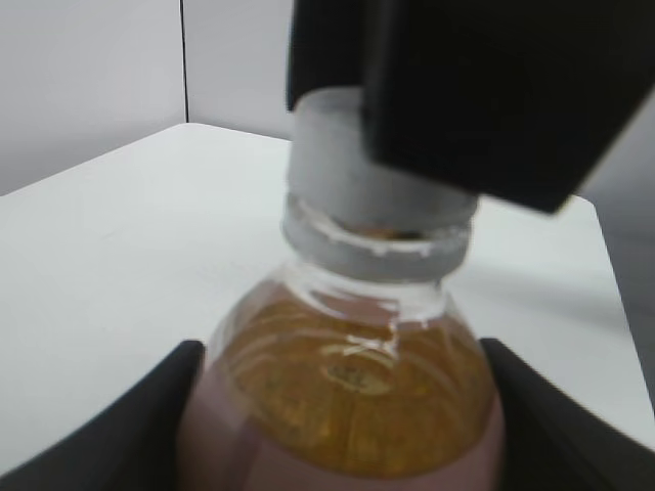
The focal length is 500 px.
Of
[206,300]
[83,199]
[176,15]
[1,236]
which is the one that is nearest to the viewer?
[206,300]

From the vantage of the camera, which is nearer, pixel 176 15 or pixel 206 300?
pixel 206 300

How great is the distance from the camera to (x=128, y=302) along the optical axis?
1.164 feet

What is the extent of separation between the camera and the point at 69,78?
0.57 meters

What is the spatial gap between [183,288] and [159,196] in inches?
6.59

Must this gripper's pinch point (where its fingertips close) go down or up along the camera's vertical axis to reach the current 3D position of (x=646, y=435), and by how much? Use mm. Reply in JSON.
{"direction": "down", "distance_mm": 81}

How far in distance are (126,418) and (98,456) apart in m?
0.01

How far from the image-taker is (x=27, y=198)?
47.9 centimetres

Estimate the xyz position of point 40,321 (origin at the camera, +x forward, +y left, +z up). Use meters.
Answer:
(0.330, 0.186, -0.060)

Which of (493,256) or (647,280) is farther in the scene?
(647,280)

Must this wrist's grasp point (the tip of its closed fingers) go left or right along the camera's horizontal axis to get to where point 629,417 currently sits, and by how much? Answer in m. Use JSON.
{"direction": "right", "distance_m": 0.174}

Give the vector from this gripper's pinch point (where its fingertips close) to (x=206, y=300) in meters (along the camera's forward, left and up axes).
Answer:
(0.245, 0.091, -0.017)

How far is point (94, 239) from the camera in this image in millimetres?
425

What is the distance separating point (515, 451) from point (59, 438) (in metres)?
0.24

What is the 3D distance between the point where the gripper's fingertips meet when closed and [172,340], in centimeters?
23.1

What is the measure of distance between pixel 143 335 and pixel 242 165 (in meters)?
0.31

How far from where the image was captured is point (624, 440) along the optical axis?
78mm

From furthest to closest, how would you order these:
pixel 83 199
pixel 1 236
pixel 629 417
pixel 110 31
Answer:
pixel 110 31 > pixel 83 199 > pixel 1 236 > pixel 629 417

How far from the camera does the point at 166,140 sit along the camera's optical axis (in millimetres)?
656

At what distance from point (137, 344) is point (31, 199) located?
0.808 ft

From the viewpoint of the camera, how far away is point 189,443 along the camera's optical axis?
0.300 ft

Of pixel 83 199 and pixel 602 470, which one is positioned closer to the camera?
pixel 602 470

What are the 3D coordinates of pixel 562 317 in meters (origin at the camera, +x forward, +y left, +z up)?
(0.382, -0.177, -0.067)

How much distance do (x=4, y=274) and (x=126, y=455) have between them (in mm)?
360

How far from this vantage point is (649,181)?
582 millimetres

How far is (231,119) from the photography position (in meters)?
0.73

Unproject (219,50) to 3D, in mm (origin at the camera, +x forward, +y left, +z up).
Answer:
(687, 147, 242)
